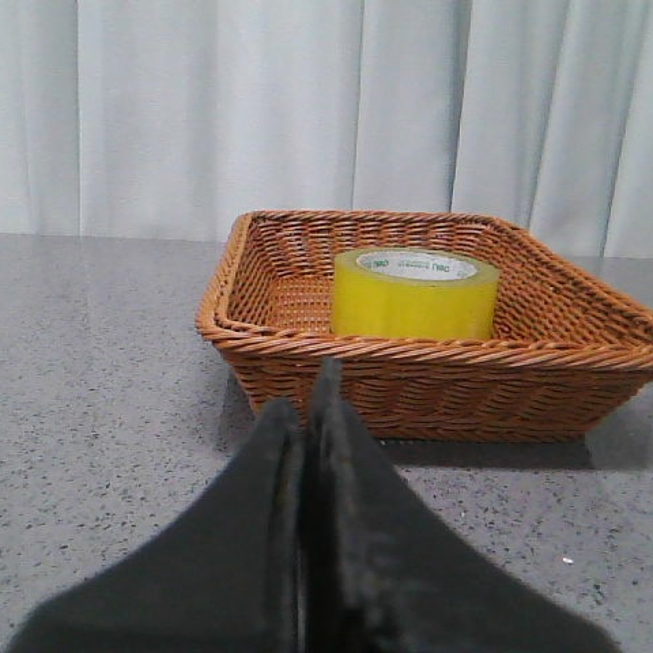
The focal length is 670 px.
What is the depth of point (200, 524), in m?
0.073
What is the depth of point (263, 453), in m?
0.094
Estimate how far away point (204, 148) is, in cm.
76.3
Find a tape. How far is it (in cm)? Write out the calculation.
Location: (414, 293)
Endpoints: (332, 290), (497, 297)
Span in pixels = √((497 − 332)² + (297 − 290)²) = 165 px
True span ≈ 10.8 cm
Distance = focal length × true span ÷ span in pixels = 670 × 10.8 ÷ 165 = 43.9 cm
